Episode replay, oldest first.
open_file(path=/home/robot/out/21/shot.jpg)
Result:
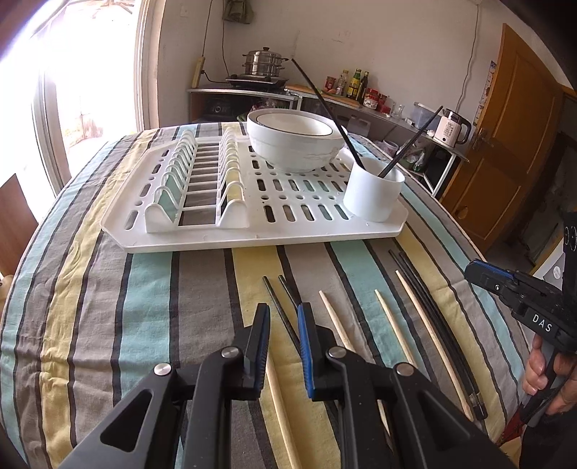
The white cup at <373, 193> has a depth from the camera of 9.3 in.
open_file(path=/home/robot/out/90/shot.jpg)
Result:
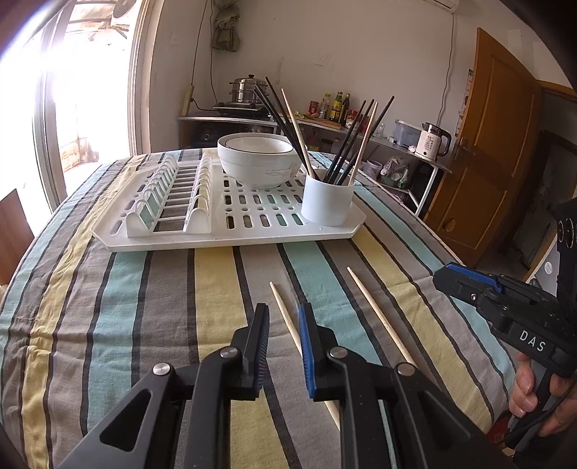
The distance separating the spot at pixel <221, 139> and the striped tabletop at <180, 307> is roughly 11.7 in.
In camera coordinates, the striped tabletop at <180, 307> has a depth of 7.1 in.
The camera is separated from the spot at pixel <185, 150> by 20.0 in.
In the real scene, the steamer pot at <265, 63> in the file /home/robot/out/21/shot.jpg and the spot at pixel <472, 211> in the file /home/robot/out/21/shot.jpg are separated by 71.4 in, point to point.
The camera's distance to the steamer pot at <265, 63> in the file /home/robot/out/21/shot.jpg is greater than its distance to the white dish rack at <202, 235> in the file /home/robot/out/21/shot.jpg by 31.9 in.
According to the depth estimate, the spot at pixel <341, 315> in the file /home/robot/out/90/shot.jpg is 8.0 in from the camera.
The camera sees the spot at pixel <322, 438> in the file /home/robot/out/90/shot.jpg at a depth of 4.5 in.
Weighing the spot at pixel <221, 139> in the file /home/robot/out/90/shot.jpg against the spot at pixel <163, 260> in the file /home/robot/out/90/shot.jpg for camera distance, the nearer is the spot at pixel <163, 260> in the file /home/robot/out/90/shot.jpg.
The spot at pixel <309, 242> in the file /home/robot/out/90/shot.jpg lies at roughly 11.1 in from the camera.
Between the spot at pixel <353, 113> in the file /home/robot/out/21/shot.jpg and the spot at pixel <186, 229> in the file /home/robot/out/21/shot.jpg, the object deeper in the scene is the spot at pixel <353, 113> in the file /home/robot/out/21/shot.jpg.
